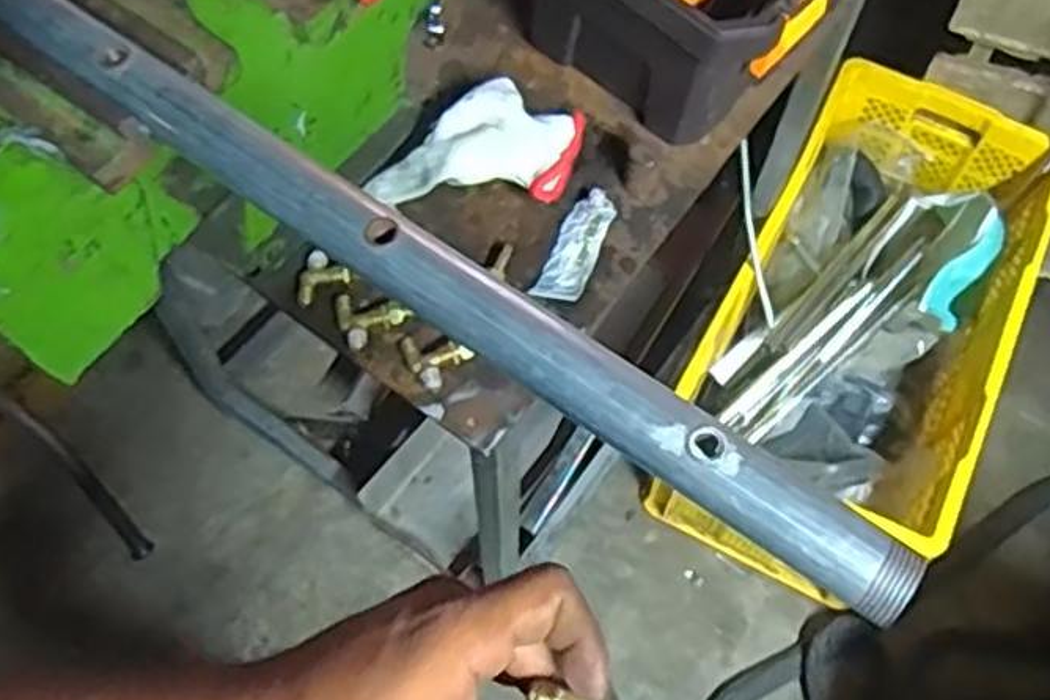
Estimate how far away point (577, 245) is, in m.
0.689
